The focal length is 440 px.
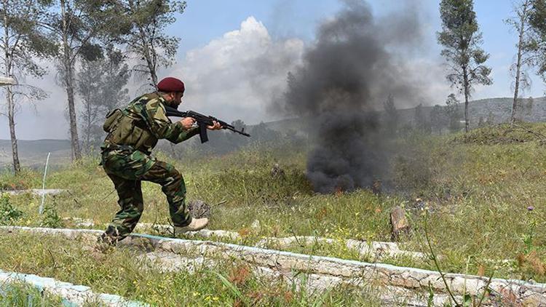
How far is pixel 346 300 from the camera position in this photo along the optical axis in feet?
10.0

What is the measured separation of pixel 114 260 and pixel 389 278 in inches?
95.5

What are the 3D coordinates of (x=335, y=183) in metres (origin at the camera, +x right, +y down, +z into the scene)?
(1.34, 0.64, 9.30)

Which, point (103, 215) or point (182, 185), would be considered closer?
point (182, 185)

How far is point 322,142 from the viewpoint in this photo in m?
10.5

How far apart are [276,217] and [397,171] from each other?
4.65 meters

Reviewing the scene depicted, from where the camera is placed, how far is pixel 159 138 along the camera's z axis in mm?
4691

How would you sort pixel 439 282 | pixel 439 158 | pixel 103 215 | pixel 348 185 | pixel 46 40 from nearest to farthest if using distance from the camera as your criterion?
pixel 439 282
pixel 103 215
pixel 348 185
pixel 439 158
pixel 46 40

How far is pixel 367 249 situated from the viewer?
4.57 meters

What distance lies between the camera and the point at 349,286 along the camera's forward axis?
10.8 ft

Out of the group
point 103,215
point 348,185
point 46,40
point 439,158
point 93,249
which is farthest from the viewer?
point 46,40

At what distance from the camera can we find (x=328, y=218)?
6.29 metres

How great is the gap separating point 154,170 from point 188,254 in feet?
3.26

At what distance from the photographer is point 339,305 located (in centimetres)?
291

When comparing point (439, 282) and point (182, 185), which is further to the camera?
point (182, 185)

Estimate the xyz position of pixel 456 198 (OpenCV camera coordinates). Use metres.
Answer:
(3.13, 0.76, 7.41)

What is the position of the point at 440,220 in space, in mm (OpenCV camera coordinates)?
(2227, 888, 5809)

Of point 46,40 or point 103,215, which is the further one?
point 46,40

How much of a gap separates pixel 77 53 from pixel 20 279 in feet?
64.8

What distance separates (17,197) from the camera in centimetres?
1012

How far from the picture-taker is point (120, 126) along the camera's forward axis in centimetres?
461

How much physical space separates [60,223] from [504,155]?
11194mm

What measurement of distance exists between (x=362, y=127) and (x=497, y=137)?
32.8ft
